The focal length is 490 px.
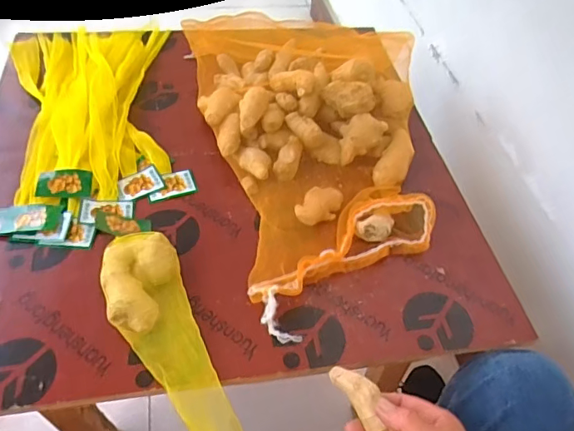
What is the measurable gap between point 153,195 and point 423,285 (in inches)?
12.94

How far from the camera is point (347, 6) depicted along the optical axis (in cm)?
150.2

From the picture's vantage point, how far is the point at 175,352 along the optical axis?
0.442 meters

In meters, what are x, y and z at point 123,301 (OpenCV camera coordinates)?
(-0.152, 0.080, 0.454)

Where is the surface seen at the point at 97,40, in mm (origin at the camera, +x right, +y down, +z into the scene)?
(-295, -273, 760)

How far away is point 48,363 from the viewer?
44.3cm

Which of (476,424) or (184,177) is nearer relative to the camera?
(476,424)

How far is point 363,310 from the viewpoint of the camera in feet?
1.635

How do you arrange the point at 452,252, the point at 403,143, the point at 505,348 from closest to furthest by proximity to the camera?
the point at 505,348, the point at 452,252, the point at 403,143

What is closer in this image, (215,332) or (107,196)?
(215,332)

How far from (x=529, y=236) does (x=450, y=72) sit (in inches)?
14.25

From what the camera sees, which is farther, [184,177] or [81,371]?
[184,177]

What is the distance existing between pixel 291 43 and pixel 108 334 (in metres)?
0.469

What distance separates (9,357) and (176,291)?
0.158m

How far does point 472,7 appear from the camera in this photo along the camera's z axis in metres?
0.853

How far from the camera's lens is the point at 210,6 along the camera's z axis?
2.076 meters

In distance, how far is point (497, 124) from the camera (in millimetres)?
787

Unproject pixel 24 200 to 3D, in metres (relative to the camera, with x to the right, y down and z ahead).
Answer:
(-0.298, -0.017, 0.553)

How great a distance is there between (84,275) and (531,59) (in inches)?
25.98

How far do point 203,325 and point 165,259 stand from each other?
7.7cm

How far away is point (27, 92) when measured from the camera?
689 millimetres

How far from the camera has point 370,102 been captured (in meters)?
0.609

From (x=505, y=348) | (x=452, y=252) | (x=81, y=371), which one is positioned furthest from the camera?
(x=452, y=252)
